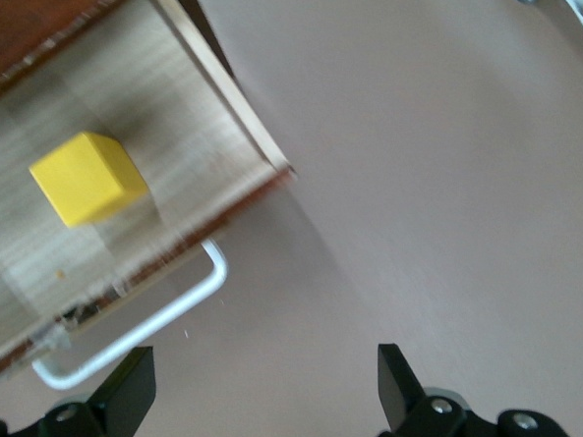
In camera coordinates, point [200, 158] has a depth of 30.6 centimetres.
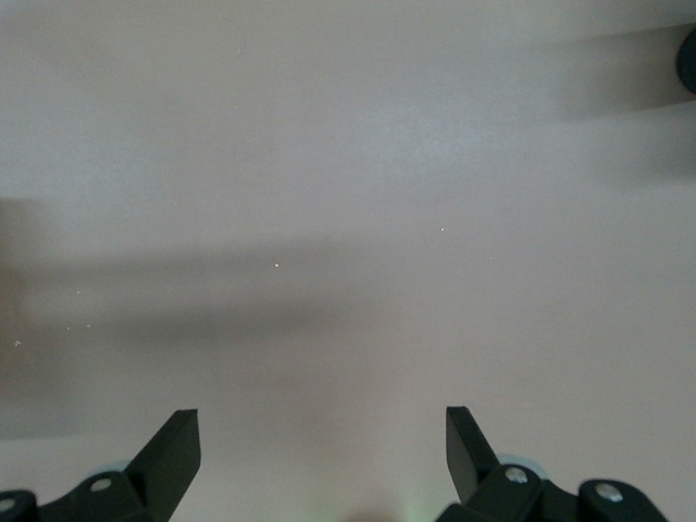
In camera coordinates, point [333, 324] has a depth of 63.6 centimetres.
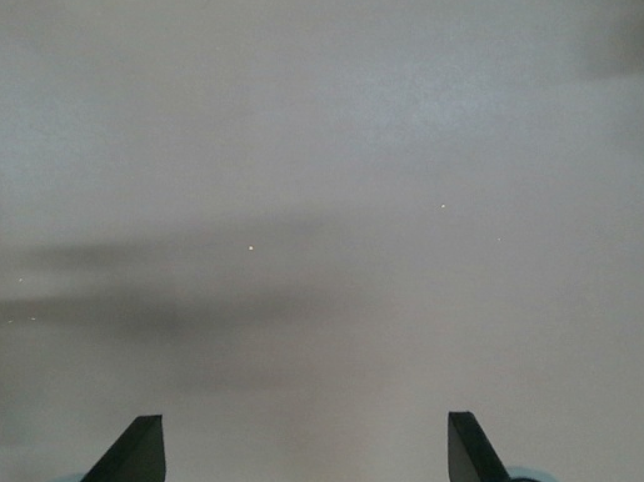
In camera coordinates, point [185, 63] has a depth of 58.1 centimetres.
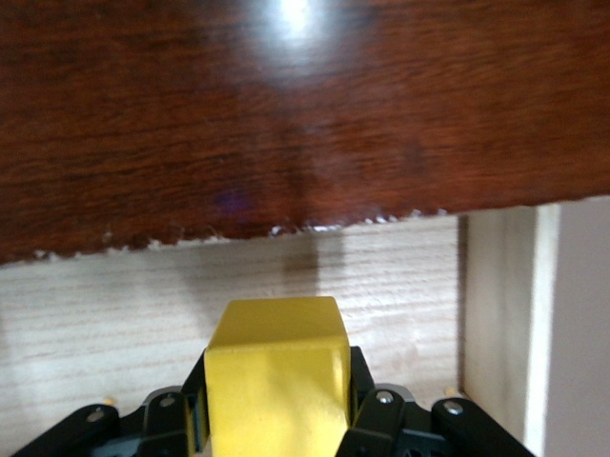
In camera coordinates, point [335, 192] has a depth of 9.7 centimetres.
